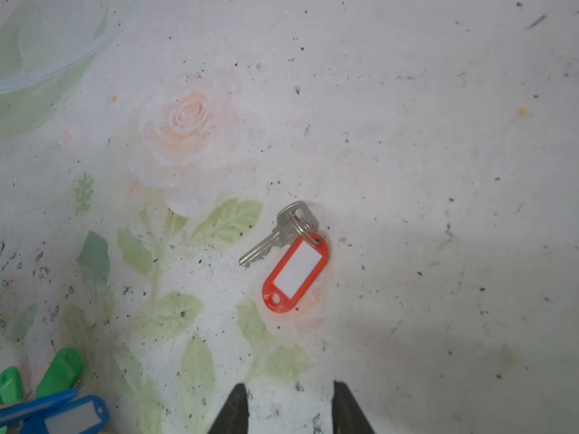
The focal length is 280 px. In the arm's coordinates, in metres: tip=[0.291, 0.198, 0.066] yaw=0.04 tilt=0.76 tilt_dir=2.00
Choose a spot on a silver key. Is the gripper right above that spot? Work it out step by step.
Silver key: at (284, 234)
Spot straight below the gripper: (322, 364)
Gap right in the picture ≈ -0.021 m
Gap up in the picture ≈ 0.069 m
Picture right, in the arm's axes = (cos(yaw), sin(yaw)) = (cos(0.04), sin(0.04)) = (0.999, 0.040)
Picture up, in the arm's axes = (-sin(yaw), cos(yaw)) = (-0.040, 0.999)
Move = gap right * picture right + gap up * picture up = -0.021 * (0.999, 0.040) + 0.069 * (-0.040, 0.999) = (-0.024, 0.068) m
Target = tip + move = (0.291, 0.198) + (-0.024, 0.068) = (0.267, 0.266) m
Length of the move = sqrt((-0.024)^2 + 0.068^2) = 0.072 m
Lined up (within 0.02 m)? 0.072 >= 0.02, so no
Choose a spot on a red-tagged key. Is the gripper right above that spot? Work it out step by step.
Red-tagged key: at (303, 262)
Spot straight below the gripper: (322, 364)
Gap right in the picture ≈ -0.009 m
Gap up in the picture ≈ 0.051 m
Picture right, in the arm's axes = (cos(yaw), sin(yaw)) = (cos(0.04), sin(0.04)) = (0.999, 0.040)
Picture up, in the arm's axes = (-sin(yaw), cos(yaw)) = (-0.040, 0.999)
Move = gap right * picture right + gap up * picture up = -0.009 * (0.999, 0.040) + 0.051 * (-0.040, 0.999) = (-0.011, 0.051) m
Target = tip + move = (0.291, 0.198) + (-0.011, 0.051) = (0.280, 0.249) m
Length of the move = sqrt((-0.011)^2 + 0.051^2) = 0.052 m
Lined up (within 0.02 m)? 0.052 >= 0.02, so no
